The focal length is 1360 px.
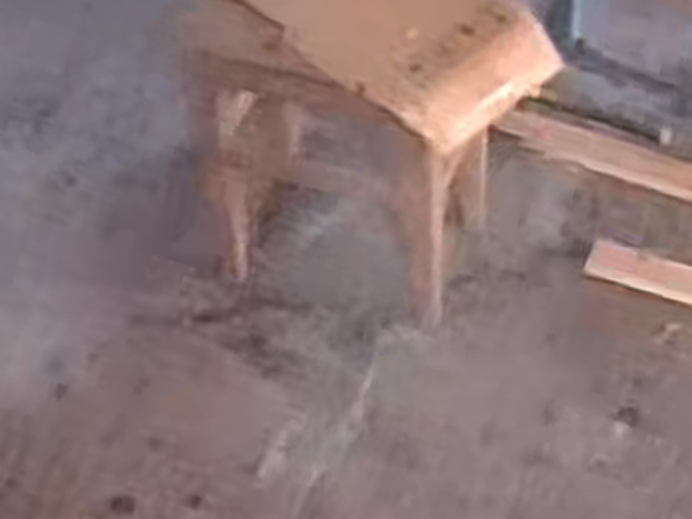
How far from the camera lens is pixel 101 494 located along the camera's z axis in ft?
5.153

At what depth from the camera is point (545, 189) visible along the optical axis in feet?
5.921

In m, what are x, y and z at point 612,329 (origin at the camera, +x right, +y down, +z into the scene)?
(0.328, 0.085, 1.663)

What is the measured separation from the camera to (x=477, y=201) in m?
1.713

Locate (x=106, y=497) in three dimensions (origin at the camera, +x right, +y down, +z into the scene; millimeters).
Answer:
(-257, 265, 1568)

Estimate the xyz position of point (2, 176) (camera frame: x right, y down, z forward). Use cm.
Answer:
(-41.8, -9.9, 185.9)

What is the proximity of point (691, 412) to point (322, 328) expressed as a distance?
45.6 centimetres

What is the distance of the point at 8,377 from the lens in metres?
1.687

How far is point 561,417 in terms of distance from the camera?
1581mm

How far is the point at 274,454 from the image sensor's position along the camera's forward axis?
159.1 centimetres

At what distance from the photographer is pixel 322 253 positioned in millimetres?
1731

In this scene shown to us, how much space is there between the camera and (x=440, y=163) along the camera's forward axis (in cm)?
144.6

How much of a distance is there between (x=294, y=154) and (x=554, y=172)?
0.336m

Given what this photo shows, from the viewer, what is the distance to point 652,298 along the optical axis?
167.6 cm
